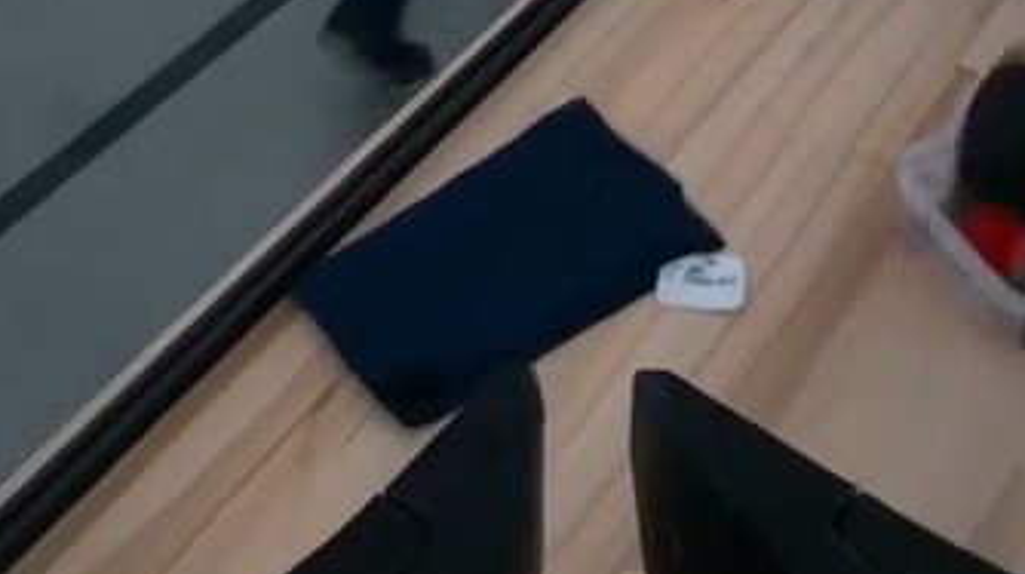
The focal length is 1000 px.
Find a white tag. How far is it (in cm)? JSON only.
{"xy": [704, 283], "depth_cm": 59.1}
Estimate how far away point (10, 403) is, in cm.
152.5
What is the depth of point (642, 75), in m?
0.697
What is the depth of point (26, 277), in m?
1.668
